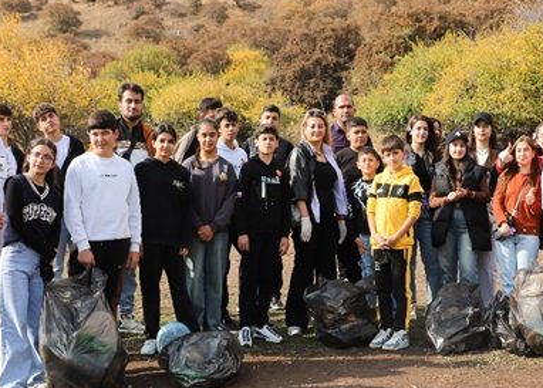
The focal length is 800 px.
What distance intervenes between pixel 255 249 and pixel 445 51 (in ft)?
81.0

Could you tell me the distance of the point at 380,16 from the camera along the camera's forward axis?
4030 cm

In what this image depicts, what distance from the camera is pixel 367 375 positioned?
19.4 feet

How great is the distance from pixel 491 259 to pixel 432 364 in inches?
56.2

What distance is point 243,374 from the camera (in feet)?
20.0

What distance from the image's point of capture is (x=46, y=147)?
18.9 feet

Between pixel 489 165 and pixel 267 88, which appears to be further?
pixel 267 88

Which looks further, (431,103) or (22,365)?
(431,103)

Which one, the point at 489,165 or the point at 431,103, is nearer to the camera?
the point at 489,165

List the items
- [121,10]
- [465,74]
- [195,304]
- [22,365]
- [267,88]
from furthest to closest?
1. [121,10]
2. [267,88]
3. [465,74]
4. [195,304]
5. [22,365]

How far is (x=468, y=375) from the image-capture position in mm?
5766

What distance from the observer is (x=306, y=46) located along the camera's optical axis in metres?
39.1

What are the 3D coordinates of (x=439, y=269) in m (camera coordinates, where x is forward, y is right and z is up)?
(7.27, 1.56, -0.70)

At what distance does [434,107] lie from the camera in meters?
26.4

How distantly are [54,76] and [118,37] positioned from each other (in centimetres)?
2505

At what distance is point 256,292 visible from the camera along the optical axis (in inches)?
276

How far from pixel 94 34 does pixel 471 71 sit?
1384 inches

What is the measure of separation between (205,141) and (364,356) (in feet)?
7.19

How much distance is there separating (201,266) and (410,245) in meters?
1.76

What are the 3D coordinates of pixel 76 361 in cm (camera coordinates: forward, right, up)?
(544, -128, -111)

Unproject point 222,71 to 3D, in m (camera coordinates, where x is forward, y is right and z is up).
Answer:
(42.00, -2.54, 6.40)

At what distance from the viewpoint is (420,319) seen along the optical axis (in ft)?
25.2

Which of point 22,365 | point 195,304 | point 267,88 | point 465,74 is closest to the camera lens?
point 22,365
